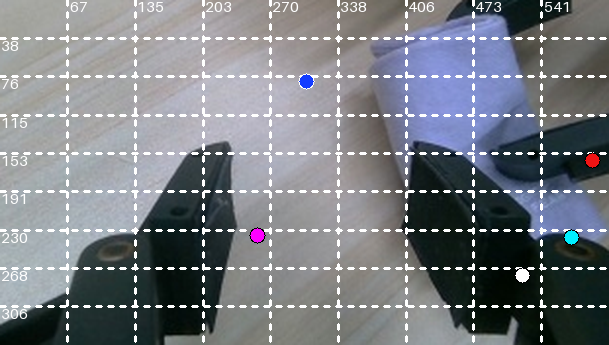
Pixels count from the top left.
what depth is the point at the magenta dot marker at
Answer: 146 mm.
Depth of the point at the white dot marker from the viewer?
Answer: 73 mm.
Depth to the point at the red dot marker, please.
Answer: 128 mm.
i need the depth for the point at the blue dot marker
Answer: 165 mm.
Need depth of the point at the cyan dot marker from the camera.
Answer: 70 mm.
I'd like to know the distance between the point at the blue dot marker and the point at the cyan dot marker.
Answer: 113 mm.
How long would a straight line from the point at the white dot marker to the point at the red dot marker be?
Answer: 75 mm.
